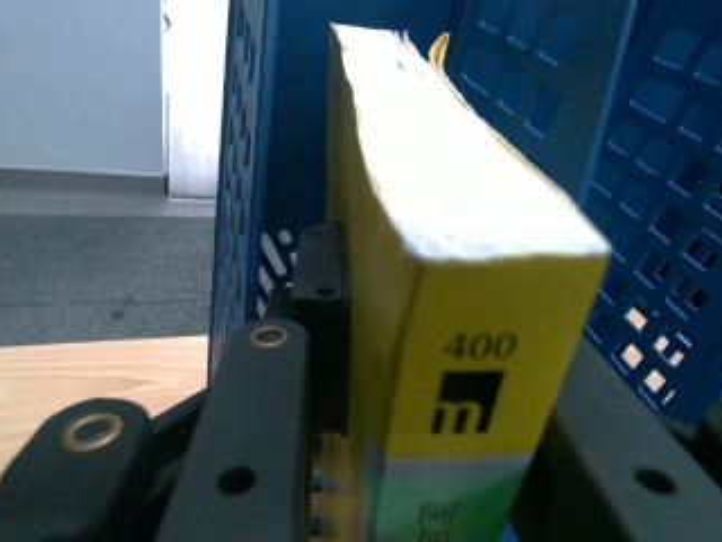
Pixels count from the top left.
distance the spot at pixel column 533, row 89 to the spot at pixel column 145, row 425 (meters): 0.13
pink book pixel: pink book not visible
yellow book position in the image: column 459, row 339
